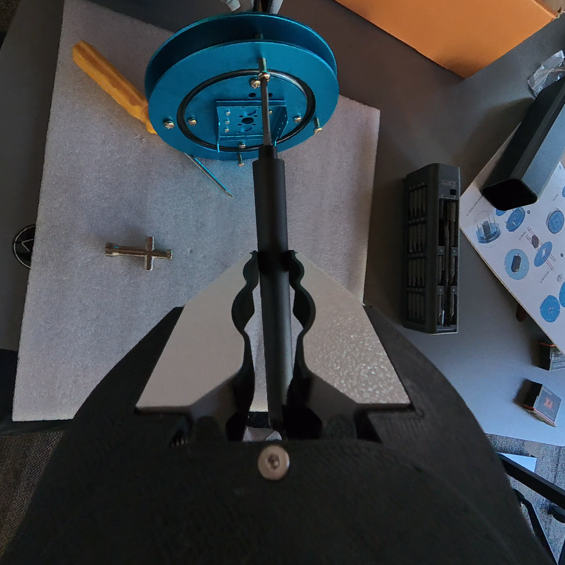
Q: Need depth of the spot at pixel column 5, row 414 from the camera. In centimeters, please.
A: around 29 cm
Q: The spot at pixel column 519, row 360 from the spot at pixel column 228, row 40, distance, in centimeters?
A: around 47 cm
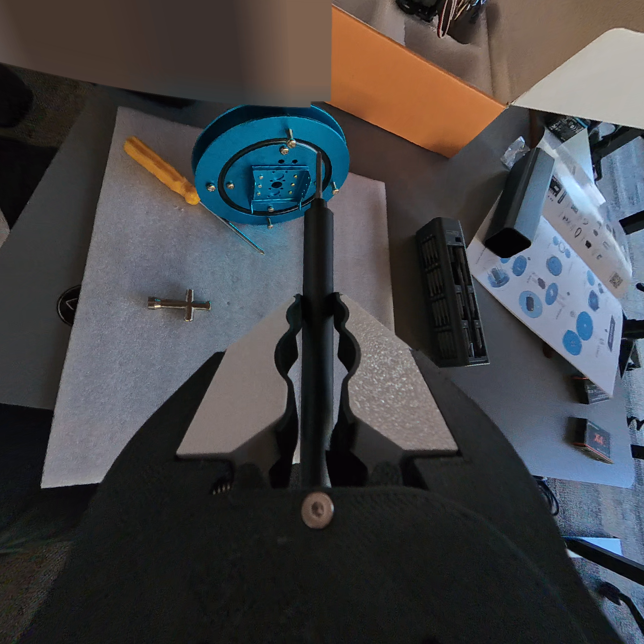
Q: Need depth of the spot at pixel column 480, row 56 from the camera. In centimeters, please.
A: around 34 cm
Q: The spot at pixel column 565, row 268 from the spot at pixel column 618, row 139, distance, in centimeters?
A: around 168 cm
